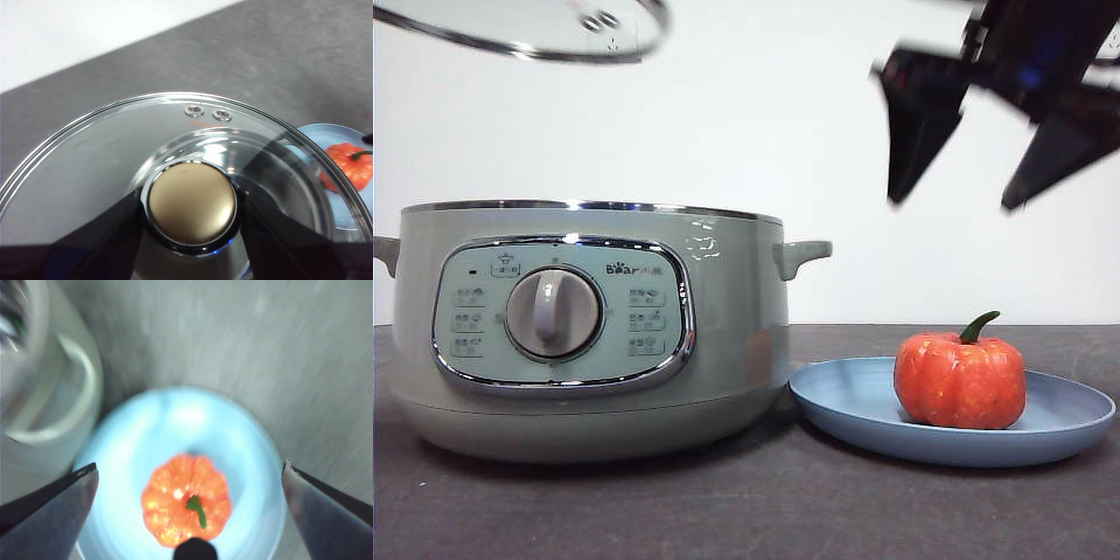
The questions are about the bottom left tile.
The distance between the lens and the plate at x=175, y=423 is twenty-nine centimetres.
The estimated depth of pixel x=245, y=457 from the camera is twenty-seven centimetres.
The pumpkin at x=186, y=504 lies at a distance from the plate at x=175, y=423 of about ten centimetres.
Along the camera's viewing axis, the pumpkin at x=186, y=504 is twenty-one centimetres out.
